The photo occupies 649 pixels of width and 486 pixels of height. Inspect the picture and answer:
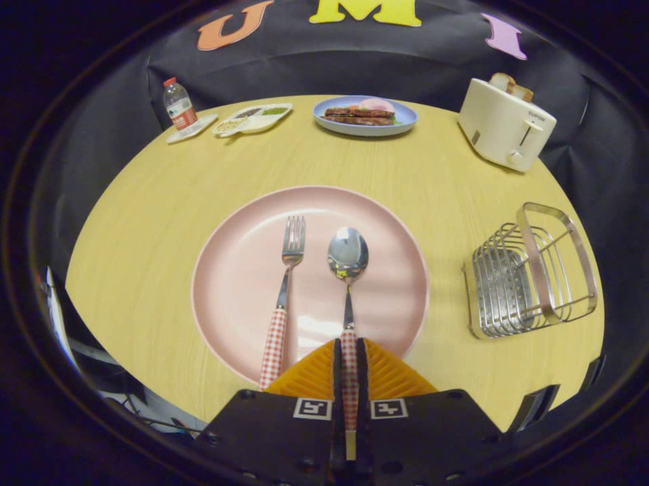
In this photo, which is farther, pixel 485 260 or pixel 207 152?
pixel 207 152

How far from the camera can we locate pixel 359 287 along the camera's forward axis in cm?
17.4

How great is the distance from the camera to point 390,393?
0.07 metres

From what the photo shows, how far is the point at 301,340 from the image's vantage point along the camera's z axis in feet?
0.50

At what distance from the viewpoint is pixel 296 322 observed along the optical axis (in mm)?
161

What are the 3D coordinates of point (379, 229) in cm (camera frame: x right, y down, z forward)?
(5.1, -1.5, 19.7)

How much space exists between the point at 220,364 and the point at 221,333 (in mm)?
39

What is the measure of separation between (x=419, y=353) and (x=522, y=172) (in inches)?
17.64

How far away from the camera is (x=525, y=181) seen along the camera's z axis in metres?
0.26

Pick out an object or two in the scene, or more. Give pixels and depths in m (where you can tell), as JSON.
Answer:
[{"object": "spoon", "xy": [347, 260], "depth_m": 0.181}, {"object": "white divided dish", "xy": [254, 118], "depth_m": 0.369}, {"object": "fork", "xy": [287, 277], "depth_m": 0.180}, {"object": "table", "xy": [144, 223]}, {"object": "cream toaster", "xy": [506, 125], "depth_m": 0.194}, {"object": "wire cutlery holder", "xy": [533, 274]}]

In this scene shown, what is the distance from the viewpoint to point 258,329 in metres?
0.16

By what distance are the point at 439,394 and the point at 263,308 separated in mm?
147

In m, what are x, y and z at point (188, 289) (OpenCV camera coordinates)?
(-0.141, 0.053, 0.186)

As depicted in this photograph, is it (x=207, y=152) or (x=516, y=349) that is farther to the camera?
(x=207, y=152)

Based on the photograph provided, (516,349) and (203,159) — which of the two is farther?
(203,159)

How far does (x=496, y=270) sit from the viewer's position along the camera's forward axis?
0.491 ft

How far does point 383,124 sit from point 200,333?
1.254 feet

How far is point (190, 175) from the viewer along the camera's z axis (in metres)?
0.30
